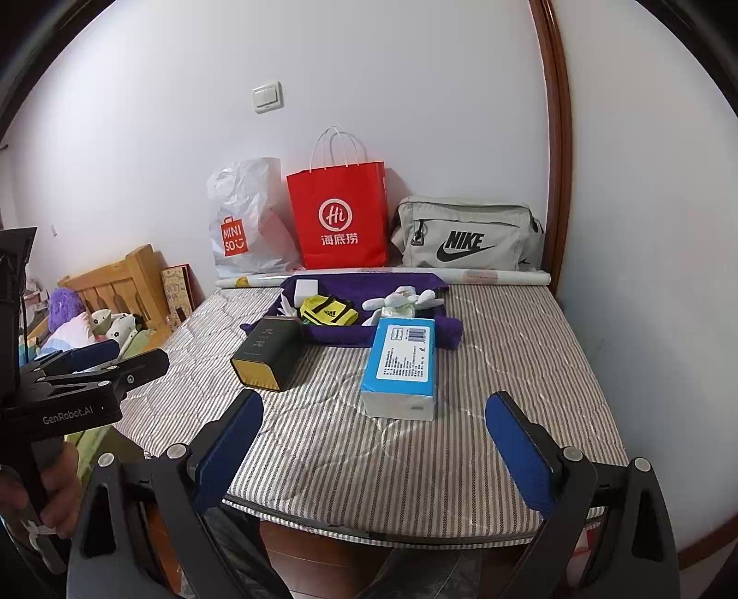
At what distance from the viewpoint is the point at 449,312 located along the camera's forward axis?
1.840 feet

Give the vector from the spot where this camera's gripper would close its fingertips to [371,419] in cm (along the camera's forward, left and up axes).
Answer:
(23.7, 0.6, -10.7)

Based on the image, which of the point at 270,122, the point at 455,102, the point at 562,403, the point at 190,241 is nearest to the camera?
the point at 562,403

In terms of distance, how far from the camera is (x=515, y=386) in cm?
38.2

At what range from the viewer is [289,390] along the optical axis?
417mm

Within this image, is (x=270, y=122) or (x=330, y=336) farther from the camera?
(x=270, y=122)

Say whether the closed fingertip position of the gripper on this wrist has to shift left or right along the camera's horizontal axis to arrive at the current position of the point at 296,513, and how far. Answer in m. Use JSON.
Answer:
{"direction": "left", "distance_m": 0.091}

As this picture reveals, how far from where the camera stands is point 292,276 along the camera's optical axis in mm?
671

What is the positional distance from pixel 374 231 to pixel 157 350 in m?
0.597

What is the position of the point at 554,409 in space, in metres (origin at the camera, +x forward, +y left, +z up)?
(0.335, -0.258, -0.139)

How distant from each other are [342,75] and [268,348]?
70.5 cm

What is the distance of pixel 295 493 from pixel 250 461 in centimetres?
8.1

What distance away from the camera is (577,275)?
626 mm

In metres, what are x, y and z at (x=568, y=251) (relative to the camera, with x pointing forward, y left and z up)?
(0.667, -0.553, 0.177)

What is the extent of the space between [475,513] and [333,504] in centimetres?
15.8

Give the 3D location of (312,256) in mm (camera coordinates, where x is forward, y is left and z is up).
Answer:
(742, 168, 151)

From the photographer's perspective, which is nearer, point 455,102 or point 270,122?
point 455,102

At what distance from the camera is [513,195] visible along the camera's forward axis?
0.688 metres

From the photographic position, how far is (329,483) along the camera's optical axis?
289 mm

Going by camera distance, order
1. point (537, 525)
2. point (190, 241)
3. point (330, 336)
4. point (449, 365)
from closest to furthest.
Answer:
1. point (537, 525)
2. point (449, 365)
3. point (330, 336)
4. point (190, 241)

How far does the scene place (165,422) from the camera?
35.5 cm

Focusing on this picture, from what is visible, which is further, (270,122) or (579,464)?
(270,122)

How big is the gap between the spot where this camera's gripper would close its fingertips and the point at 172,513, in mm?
101

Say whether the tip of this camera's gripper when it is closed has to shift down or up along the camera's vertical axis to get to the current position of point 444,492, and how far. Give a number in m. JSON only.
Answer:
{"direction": "down", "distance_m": 0.166}

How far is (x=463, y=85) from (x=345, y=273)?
0.598 metres

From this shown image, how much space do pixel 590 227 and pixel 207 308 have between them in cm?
100.7

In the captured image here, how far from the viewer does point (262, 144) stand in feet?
2.219
